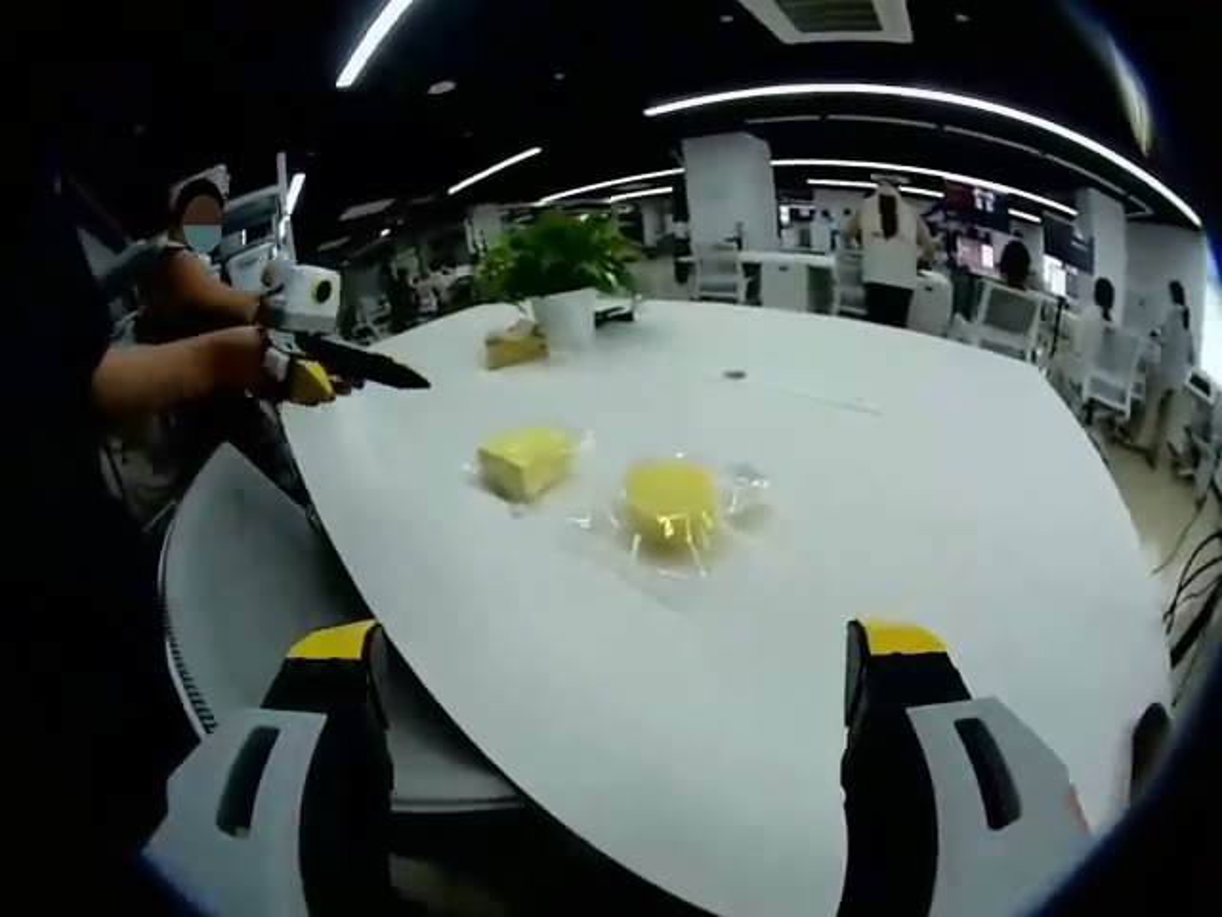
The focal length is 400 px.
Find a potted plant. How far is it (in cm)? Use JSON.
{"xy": [562, 258], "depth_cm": 77.3}
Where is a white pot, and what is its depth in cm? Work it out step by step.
Location: (566, 314)
Edges: (539, 327), (592, 317)
Size in the image = sqrt((592 - 539)**2 + (327 - 317)**2) = 54 px
Physical size ~ 12.0 cm
Distance from the camera = focal length * physical size / size in the image = 400 * 12.0 / 54 = 88.9 cm
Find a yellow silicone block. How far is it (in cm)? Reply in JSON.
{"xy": [524, 463], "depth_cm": 38.9}
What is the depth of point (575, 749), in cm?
18.3
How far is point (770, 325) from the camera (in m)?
0.90
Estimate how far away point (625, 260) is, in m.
0.85
